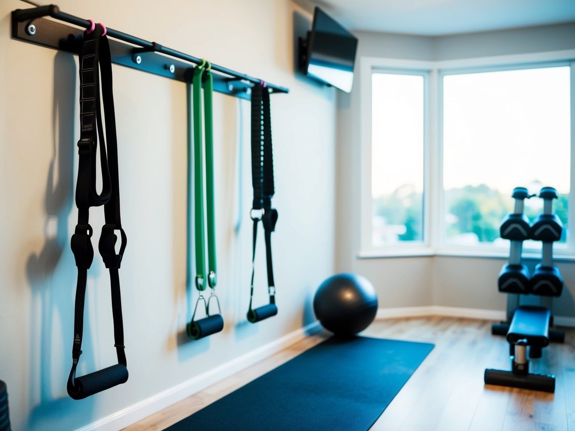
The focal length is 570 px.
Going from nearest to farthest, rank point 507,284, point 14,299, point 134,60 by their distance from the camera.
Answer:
point 14,299
point 134,60
point 507,284

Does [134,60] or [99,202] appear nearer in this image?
[99,202]

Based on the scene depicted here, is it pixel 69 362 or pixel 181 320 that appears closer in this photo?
pixel 69 362

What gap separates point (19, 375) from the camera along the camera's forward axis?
189 cm

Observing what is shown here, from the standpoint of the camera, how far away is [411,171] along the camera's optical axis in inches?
187

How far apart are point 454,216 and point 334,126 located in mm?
1292

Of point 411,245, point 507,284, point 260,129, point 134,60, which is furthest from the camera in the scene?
point 411,245

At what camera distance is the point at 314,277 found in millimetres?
4091

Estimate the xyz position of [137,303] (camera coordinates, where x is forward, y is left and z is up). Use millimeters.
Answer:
(2402, 636, -374)

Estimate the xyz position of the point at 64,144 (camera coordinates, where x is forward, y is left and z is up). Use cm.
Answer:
(204, 80, 26)

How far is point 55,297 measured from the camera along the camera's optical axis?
2011 mm

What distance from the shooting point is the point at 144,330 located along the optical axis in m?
2.44

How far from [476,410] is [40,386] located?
1827 mm

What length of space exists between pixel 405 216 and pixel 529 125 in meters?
1.21

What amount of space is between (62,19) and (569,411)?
8.53 feet

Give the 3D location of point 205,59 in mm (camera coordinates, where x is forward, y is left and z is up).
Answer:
(2725, 395, 747)

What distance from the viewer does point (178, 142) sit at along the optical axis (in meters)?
2.61

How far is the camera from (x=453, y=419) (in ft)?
8.02

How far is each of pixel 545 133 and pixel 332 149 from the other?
1.70 meters

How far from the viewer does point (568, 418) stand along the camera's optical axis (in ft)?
8.08

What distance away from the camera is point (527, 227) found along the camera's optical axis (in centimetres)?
396

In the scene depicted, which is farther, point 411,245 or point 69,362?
point 411,245

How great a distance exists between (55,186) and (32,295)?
15.1 inches
